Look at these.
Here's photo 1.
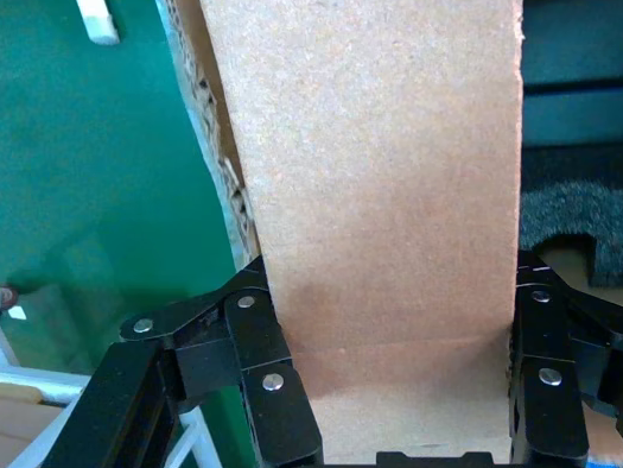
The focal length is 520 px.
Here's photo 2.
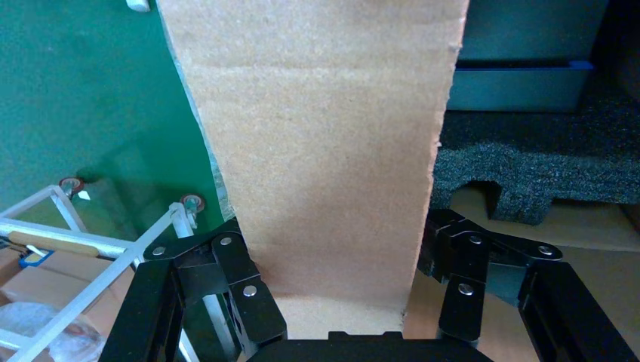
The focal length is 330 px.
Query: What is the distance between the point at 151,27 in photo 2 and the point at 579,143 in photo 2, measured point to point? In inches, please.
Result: 46.9 in
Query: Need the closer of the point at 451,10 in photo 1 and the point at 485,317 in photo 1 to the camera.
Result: The point at 451,10 in photo 1
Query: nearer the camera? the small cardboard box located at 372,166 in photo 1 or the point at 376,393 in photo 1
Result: The small cardboard box located at 372,166 in photo 1
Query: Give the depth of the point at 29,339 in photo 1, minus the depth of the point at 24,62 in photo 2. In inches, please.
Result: 28.2 in
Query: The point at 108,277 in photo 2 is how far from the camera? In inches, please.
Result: 40.0 in
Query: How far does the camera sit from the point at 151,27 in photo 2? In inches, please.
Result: 41.4 in
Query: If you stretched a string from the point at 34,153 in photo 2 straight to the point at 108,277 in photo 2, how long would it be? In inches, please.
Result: 43.8 in
